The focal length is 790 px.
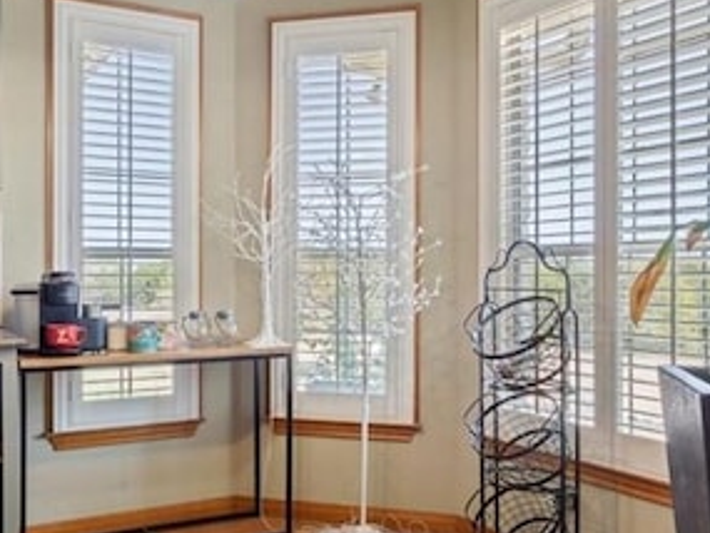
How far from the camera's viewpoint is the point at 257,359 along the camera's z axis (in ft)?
11.3

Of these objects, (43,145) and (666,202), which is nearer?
(666,202)

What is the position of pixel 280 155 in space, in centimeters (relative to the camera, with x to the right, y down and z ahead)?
(-35, -50, 357)

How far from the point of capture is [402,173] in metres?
3.47

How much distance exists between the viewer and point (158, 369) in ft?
11.3

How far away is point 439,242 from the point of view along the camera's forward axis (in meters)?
3.49

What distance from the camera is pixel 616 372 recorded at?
112 inches

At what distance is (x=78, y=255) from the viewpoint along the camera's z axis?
326 cm

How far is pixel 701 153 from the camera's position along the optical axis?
2543mm

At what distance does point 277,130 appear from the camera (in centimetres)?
359

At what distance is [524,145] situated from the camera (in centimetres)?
320

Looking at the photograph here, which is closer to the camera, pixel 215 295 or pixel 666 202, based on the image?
pixel 666 202

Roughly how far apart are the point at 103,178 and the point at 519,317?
1816mm

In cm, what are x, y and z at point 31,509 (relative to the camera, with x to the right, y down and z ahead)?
(-134, 100, 316)

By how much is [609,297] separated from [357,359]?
1.15 meters

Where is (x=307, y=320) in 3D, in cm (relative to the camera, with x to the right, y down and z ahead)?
(-22, 24, 356)

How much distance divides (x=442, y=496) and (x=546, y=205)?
1.36 metres

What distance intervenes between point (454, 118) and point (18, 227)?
1.91 m

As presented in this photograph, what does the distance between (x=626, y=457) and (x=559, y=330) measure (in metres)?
0.47

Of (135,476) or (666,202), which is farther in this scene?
(135,476)

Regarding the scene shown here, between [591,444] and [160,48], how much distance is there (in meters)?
2.41
